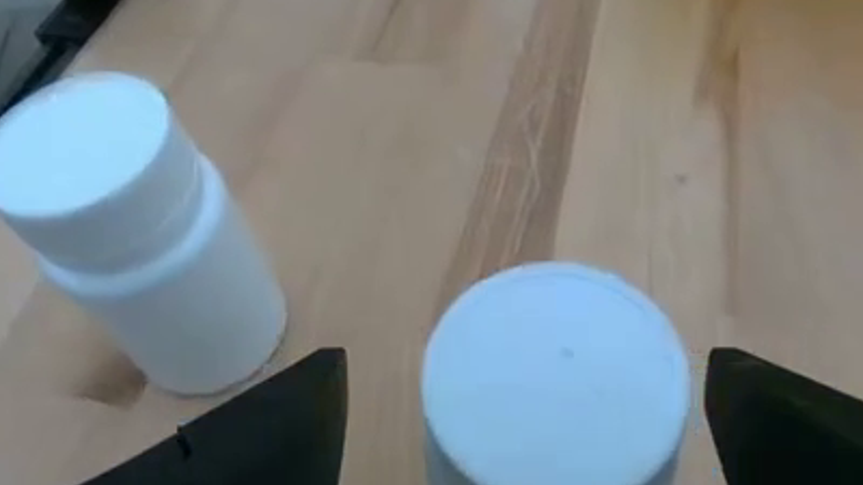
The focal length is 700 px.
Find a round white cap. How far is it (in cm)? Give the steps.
Pixel: (555, 358)
Edges: (423, 386), (689, 386)
Size in pixels = 689 − 423 = 266 px
Actual size ≈ 3.5 cm
Depth = focal length × actual size / size in pixels = 700 × 3.5 / 266 = 9.2 cm
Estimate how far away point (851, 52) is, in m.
0.224
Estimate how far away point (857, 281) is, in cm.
17.8
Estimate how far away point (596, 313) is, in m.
0.097
